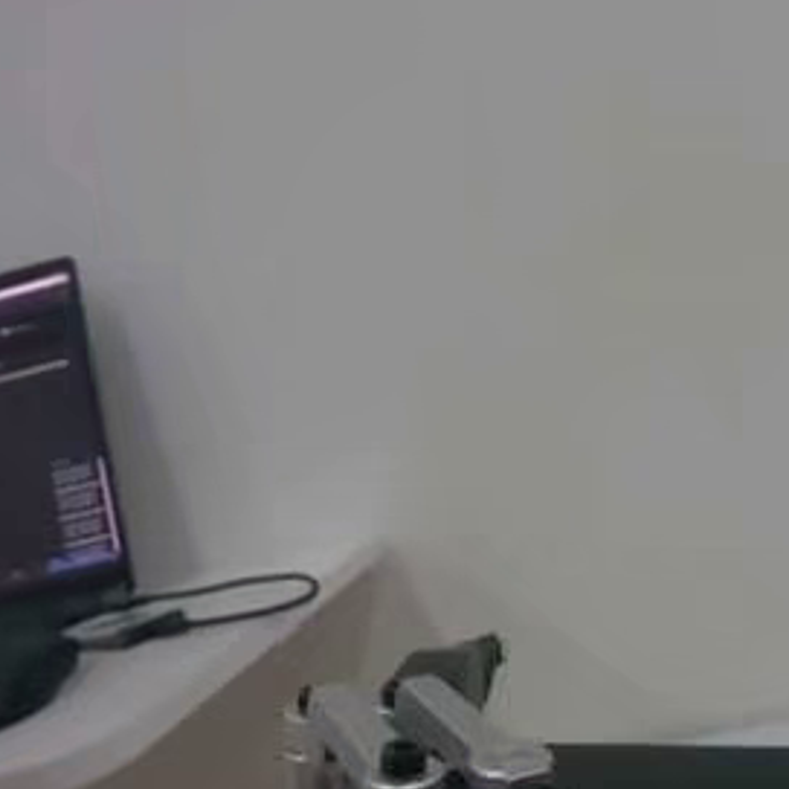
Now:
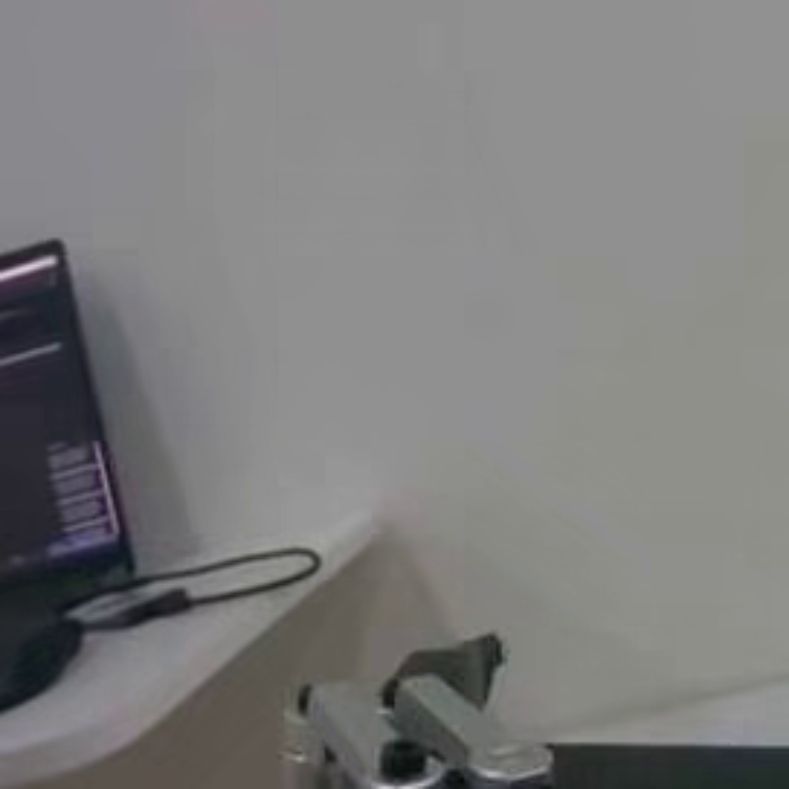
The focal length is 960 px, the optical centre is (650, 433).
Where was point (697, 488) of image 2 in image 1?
[699, 523]
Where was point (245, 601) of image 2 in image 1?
[242, 626]
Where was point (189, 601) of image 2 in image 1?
[187, 623]
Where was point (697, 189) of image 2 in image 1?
[707, 226]
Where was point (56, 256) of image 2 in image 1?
[67, 273]
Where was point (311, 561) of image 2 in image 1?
[309, 586]
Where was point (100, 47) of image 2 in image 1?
[121, 70]
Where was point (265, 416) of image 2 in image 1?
[269, 438]
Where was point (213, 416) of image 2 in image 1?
[218, 436]
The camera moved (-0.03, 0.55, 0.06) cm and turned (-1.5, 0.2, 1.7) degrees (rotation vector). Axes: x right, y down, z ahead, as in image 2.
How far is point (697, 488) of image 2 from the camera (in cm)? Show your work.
Same point in image 1: (699, 523)
Lens distortion: small
With the camera's turn undone = (699, 523) rotated by (1.5, -0.2, -1.7) degrees = (698, 496)
Shift in y = 496 - 488 = 8 px, too small to triangulate
Depth by eye ≈ 70.7 cm
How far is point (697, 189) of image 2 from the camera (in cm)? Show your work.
Same point in image 1: (707, 226)
Lens distortion: small
With the camera's turn undone = (707, 226) rotated by (1.5, -0.2, -1.7) degrees = (697, 198)
Shift in y = 198 - 189 = 9 px, too small to triangulate
Depth by eye ≈ 68.0 cm
